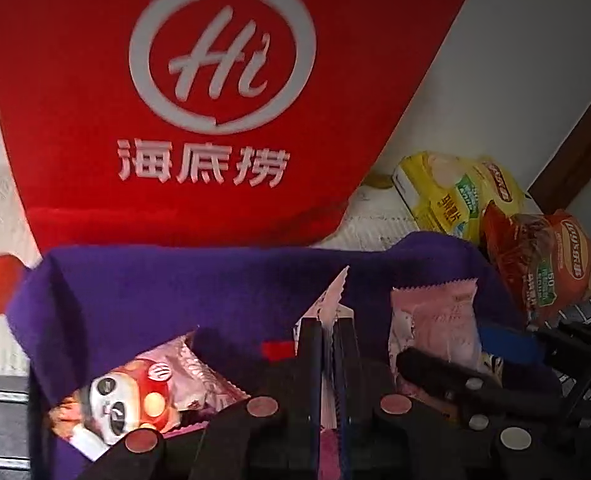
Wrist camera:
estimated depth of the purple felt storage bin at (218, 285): 23.6 centimetres.
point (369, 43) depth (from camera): 16.4 centimetres.
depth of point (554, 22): 31.2 centimetres.
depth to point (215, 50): 14.9 centimetres.
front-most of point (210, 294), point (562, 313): Point (210, 294).
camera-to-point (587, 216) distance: 51.3 centimetres.
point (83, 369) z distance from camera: 18.5 centimetres.
